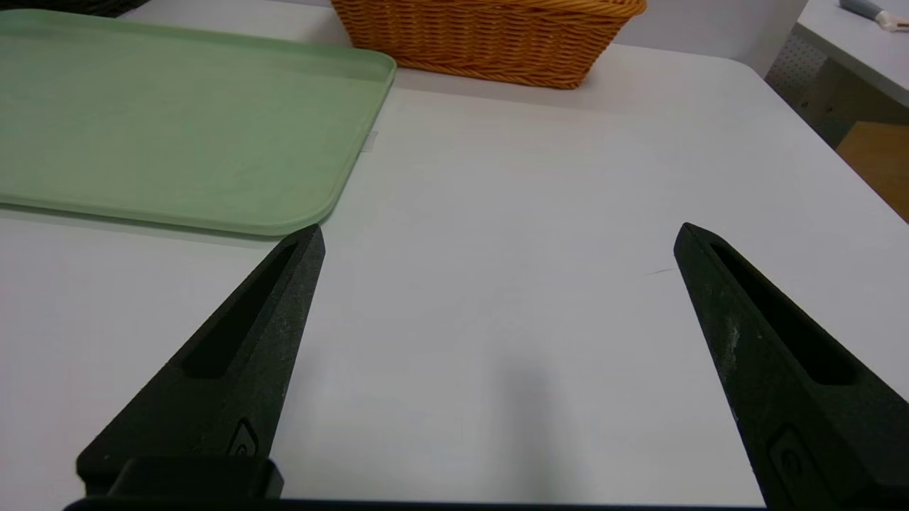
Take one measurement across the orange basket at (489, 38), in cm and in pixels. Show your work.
True span ≈ 23.9 cm
Edges: (352, 44), (608, 44)
Span in pixels = 608 - 352 = 256 px
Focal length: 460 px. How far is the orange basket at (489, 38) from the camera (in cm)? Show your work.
Distance from the camera = focal length * true span / span in pixels = 460 * 23.9 / 256 = 42.9 cm
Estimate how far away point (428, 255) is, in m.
0.260
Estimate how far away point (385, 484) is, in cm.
17.0
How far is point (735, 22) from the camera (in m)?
0.545
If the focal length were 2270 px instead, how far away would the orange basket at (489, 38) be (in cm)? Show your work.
Distance from the camera = focal length * true span / span in pixels = 2270 * 23.9 / 256 = 211.9 cm
